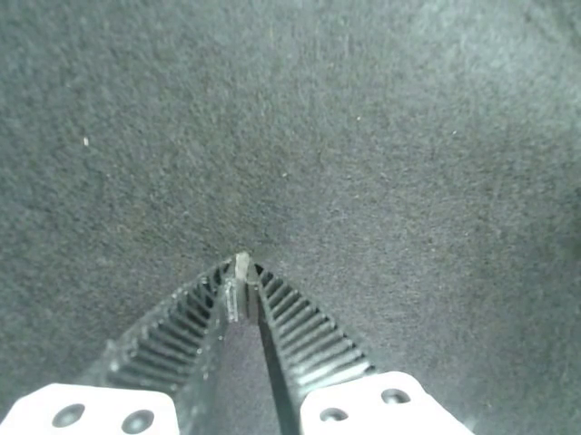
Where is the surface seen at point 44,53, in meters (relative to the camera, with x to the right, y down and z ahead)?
(-0.067, -0.045, 0.116)

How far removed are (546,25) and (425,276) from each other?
0.087 meters

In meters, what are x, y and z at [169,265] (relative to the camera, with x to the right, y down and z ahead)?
(-0.034, 0.016, 0.122)

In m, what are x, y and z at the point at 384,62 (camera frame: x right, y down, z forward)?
(0.030, -0.044, 0.121)

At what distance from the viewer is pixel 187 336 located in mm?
92

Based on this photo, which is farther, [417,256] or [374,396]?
[417,256]

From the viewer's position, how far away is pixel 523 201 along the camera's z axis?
13.3 cm

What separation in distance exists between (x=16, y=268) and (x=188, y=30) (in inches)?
3.44

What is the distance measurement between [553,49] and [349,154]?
7.3cm

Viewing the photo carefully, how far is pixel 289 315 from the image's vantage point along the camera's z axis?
0.098 metres

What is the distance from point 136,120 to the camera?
121 millimetres

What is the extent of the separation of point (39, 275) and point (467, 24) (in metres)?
0.148

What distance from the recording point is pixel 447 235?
0.429 ft

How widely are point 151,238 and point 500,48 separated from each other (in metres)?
0.119

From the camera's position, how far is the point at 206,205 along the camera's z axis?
124 mm

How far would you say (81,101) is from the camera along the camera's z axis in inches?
4.69

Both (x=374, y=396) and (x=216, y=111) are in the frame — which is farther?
(x=216, y=111)

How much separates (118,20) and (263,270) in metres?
0.083

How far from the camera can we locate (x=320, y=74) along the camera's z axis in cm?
12.0

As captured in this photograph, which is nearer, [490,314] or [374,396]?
[374,396]

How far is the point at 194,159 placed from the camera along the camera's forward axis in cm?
12.3
